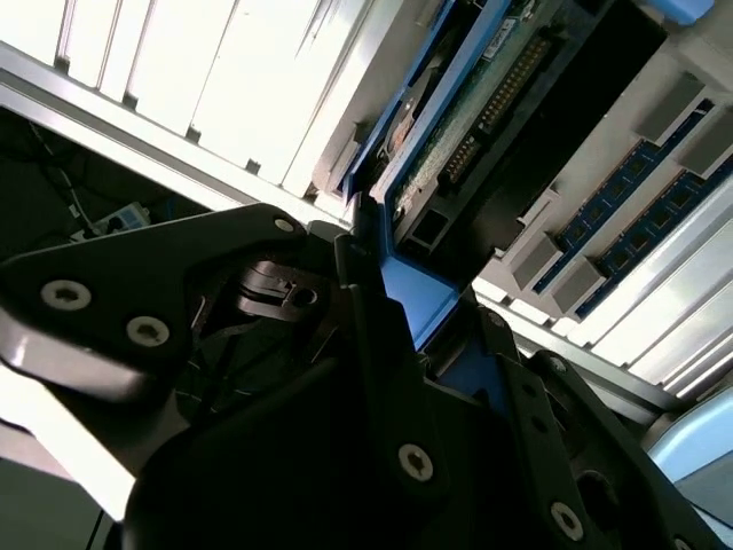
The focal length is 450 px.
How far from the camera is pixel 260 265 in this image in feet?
0.339

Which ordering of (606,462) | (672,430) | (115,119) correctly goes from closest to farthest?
(606,462) < (115,119) < (672,430)

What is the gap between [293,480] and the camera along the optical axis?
6.2cm

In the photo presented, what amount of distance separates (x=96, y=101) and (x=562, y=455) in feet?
0.986

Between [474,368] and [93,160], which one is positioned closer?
[474,368]

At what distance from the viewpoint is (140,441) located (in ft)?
0.207

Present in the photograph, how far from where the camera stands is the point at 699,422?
0.340m

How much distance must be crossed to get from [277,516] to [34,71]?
30.7 centimetres

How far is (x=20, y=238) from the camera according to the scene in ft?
4.107

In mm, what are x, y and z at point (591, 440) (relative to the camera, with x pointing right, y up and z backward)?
(52, -38, -103)

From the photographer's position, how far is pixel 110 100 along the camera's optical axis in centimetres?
26.6

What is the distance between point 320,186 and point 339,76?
65 mm

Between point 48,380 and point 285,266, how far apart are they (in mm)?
53

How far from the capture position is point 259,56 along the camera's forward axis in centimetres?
25.3

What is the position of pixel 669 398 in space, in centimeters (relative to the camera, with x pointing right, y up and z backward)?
(25.3, -10.4, -37.3)

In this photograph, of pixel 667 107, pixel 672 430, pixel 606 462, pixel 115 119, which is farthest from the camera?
pixel 672 430

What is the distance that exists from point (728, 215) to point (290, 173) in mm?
287

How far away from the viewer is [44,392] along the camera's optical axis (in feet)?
0.204

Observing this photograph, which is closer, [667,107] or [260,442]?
[260,442]

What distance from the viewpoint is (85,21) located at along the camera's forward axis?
24.6cm

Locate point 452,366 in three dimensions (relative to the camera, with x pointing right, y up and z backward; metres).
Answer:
(0.024, -0.025, -0.123)

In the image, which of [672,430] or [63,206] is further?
[63,206]

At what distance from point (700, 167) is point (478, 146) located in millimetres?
209
